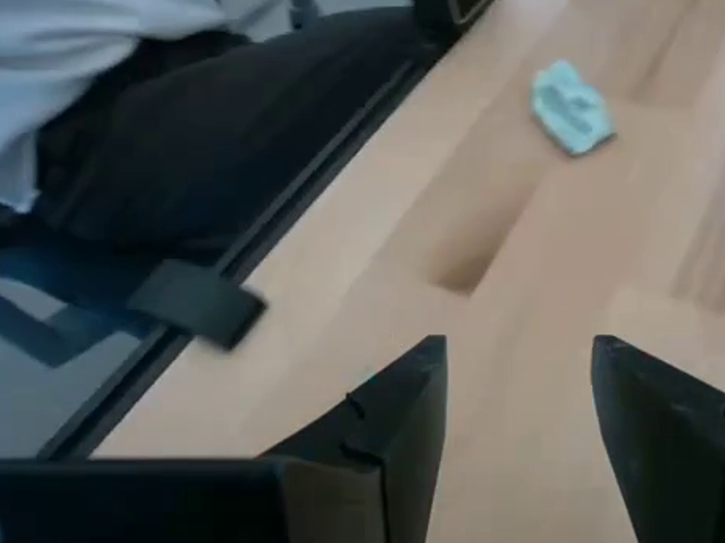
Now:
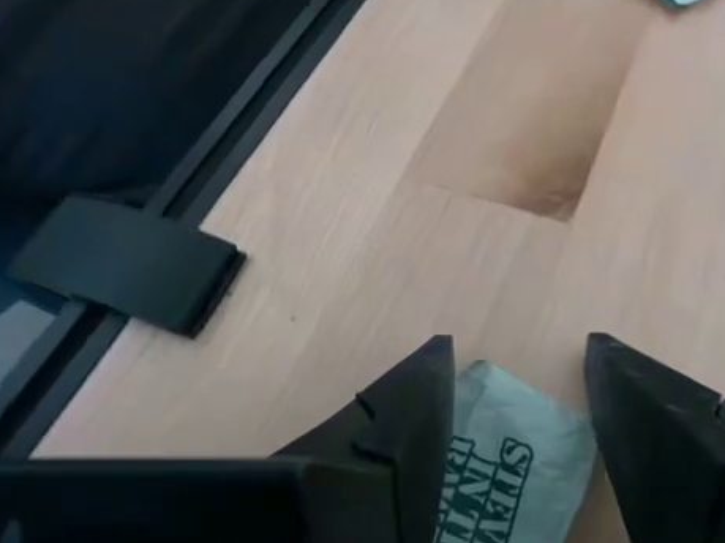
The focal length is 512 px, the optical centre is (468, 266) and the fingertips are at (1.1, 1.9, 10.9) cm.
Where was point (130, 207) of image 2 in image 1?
[203, 268]
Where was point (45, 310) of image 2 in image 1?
[135, 336]
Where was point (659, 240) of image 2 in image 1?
[522, 319]
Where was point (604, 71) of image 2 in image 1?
[511, 197]
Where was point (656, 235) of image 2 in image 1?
[519, 315]
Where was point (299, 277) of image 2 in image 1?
[299, 320]
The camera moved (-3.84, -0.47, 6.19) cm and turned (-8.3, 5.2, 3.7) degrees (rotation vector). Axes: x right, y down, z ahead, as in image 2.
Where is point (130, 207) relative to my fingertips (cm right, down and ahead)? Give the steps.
Match in image 1: (203, 268)
Lens distortion: small
Without the rotation = (203, 268) rotated by (8.3, -5.2, -3.7) degrees = (137, 211)
Parallax in x = 137 - 130 = 7 px, too small to triangulate
Depth by eye ≈ 12.3 cm
Right of the camera = (x - centre x) × depth / focal length = (130 - 468) × 12.3 / 512 = -8.1 cm
Down from the camera = (y - centre y) × depth / focal length = (207 - 266) × 12.3 / 512 = -1.4 cm
From the fingertips = (right, down, depth) - fingertips = (-8.1, -1.4, 12.3) - (1.1, 1.9, 10.9) = (-9.2, -3.3, 1.4) cm
Between the fingers? no
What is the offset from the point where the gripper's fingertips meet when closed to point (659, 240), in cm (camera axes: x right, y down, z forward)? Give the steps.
Match in image 1: (522, 319)
Lens distortion: small
Without the rotation = (522, 319) rotated by (8.3, -5.2, -3.7) degrees = (476, 242)
Parallax in x = 476 - 659 = -183 px
Pixels from centre = 476 - 468 = 8 px
Depth = (focal length × move right - pixels from centre × move ahead) / parallax = (512 × (-3.84) - 8 × 6.19) / (-183) = (-1966.08 - 49.52) / (-183) = -2015.6 / (-183) = 11.0 cm
Right of the camera = (x - centre x) × depth / focal length = (659 - 468) × 11.0 / 512 = 4.1 cm
Down from the camera = (y - centre y) × depth / focal length = (240 - 266) × 11.0 / 512 = -0.6 cm
From the fingertips = (right, down, depth) - fingertips = (4.1, -0.6, 11.0) - (1.1, 1.9, 10.9) = (3.0, -2.5, 0.1) cm
Between the fingers? no
